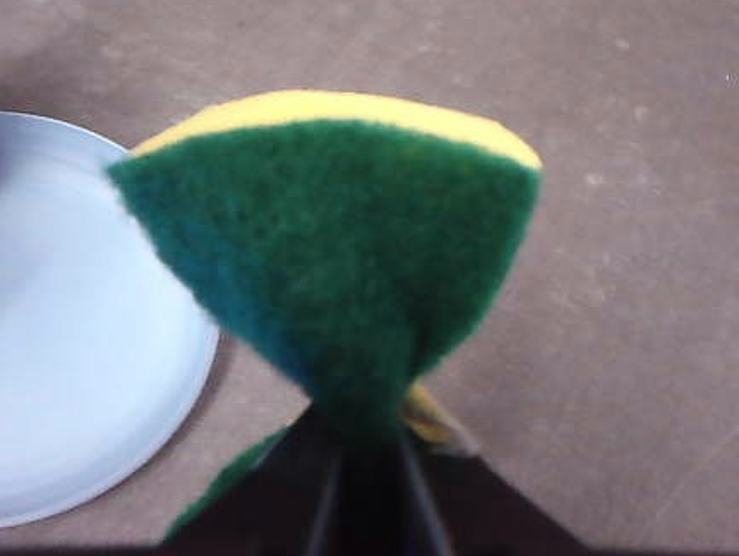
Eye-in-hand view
How far is the spot at (x=426, y=520) from me, looking through this camera?
Answer: About 0.087 m.
Range to the spot at (x=330, y=254)?
Answer: About 0.100 m.
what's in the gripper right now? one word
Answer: Sponge
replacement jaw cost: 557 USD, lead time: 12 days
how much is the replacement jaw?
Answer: 557 USD
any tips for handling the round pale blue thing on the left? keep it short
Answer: Grip it by the rim, gently.
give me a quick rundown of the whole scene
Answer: A green and yellow sponge is pinched between dark gripper jaws, fanning out above them. A pale blue plate is partly in view on the left. Both are over a plain brownish-grey surface.
